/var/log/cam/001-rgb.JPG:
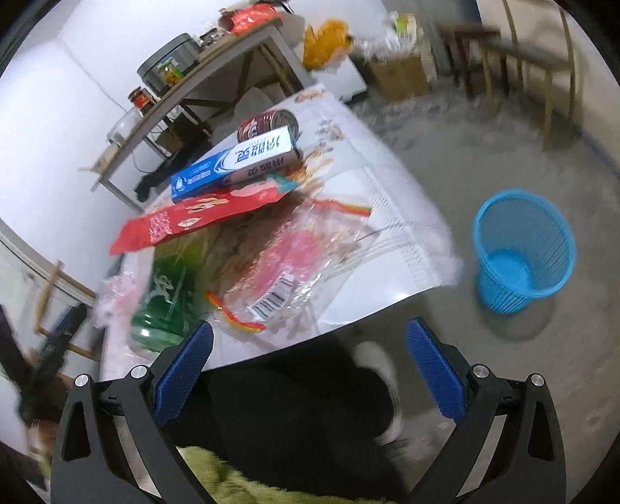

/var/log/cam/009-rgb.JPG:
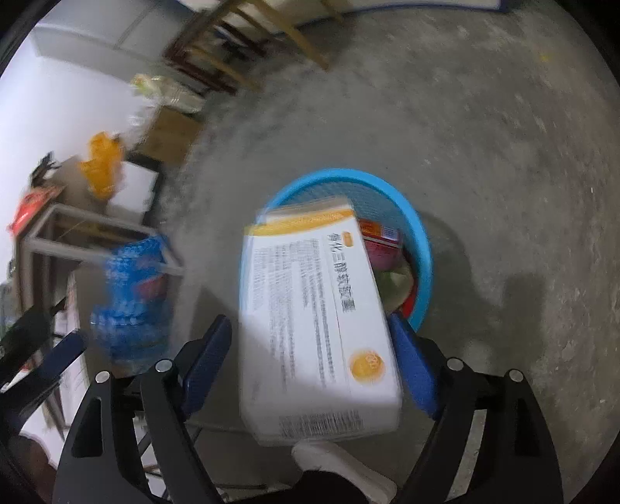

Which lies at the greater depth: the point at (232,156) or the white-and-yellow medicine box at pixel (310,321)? The point at (232,156)
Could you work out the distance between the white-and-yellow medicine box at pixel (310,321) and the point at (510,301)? About 15.0 inches
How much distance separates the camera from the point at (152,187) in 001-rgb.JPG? About 43.7 inches
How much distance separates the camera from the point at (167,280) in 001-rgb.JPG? About 8.2 inches
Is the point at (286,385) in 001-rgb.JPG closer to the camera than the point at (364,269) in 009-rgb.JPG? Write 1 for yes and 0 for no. 0
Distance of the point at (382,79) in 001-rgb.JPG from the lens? About 40.9 inches
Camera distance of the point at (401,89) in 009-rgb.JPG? About 17.3 inches
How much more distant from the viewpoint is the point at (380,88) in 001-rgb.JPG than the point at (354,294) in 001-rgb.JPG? About 38.5 inches
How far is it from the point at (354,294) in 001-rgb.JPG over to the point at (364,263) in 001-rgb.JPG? About 1.0 inches
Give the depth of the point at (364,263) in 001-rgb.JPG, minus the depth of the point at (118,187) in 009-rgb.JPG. -36.2 inches
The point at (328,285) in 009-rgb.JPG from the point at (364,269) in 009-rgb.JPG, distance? About 0.7 inches
